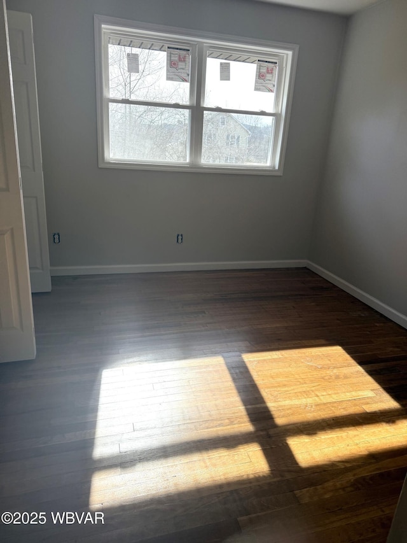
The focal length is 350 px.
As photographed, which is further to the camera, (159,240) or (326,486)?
(159,240)

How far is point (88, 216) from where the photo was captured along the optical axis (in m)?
3.82

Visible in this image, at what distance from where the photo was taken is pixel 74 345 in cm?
255

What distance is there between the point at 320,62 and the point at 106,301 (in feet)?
11.5

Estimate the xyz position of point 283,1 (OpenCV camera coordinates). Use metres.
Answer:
(0.80, -2.70, 3.56)

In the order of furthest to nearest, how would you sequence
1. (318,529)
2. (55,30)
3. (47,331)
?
(55,30) → (47,331) → (318,529)

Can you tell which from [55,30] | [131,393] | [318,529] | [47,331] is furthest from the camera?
[55,30]

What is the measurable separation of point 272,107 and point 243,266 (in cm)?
188

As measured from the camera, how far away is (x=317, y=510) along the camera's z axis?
146cm

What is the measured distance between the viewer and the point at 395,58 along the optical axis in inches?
128

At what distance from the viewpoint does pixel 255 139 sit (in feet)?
13.5

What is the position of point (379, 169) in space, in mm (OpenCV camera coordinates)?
(1727, -1002, 3473)

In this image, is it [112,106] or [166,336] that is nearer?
[166,336]

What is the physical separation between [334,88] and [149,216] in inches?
102

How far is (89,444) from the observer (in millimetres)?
1711

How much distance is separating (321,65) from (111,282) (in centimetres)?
336

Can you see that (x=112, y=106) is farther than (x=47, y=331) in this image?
Yes

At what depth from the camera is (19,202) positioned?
2.09 metres

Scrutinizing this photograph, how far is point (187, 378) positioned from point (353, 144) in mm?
3107

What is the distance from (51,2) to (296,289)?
3.60 meters

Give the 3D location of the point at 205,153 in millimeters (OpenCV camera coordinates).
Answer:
(18, -1332, 3996)

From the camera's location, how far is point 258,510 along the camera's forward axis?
4.75ft

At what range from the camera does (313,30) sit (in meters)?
3.84
